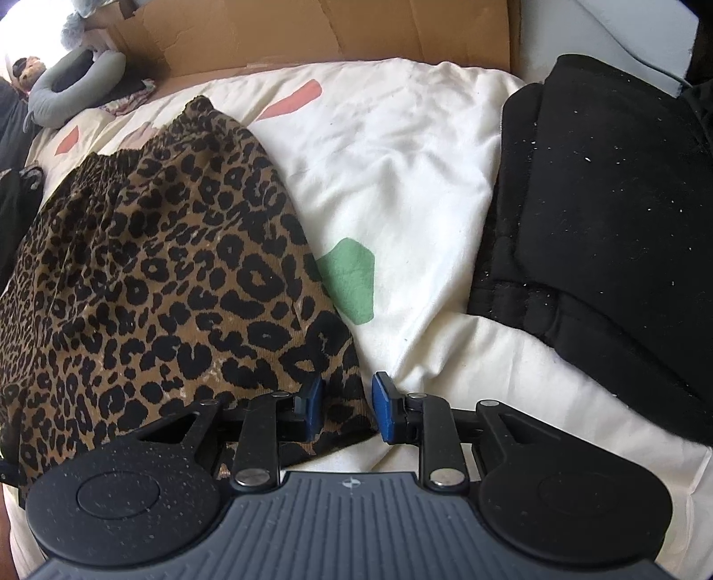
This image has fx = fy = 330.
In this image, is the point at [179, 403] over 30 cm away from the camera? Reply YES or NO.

NO.

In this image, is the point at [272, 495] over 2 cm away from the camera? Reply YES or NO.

YES.

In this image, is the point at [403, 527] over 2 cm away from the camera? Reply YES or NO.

YES.

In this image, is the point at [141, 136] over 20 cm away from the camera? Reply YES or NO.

YES.

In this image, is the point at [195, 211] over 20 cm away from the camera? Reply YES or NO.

YES.

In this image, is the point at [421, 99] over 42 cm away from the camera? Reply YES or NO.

NO.

